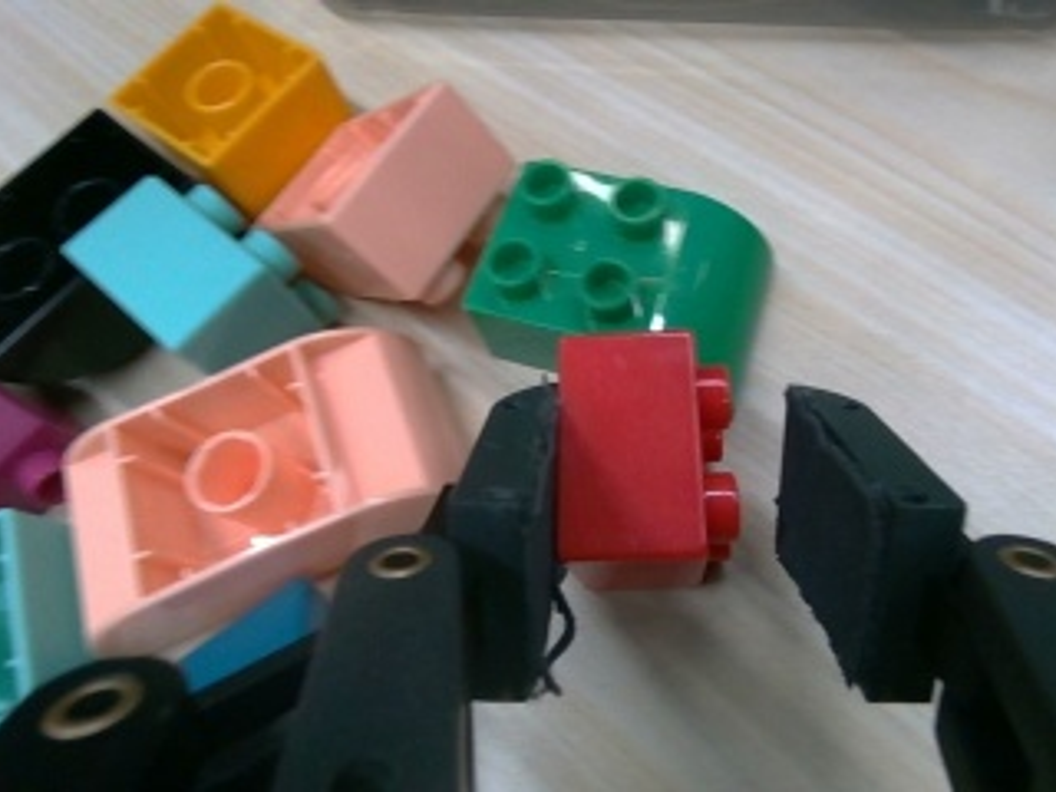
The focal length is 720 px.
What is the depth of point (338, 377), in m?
0.12
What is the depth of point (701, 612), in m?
0.12
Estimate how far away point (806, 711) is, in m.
0.11
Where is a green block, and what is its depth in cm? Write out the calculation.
Pixel: (615, 255)
Edges: (487, 254), (759, 304)
Size in the image = √((759 − 487)² + (304 − 254)²) = 277 px
Actual size ≈ 4.8 cm
Depth = focal length × actual size / size in the image = 720 × 4.8 / 277 = 12.5 cm
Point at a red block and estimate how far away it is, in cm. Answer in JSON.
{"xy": [645, 506], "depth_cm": 8.6}
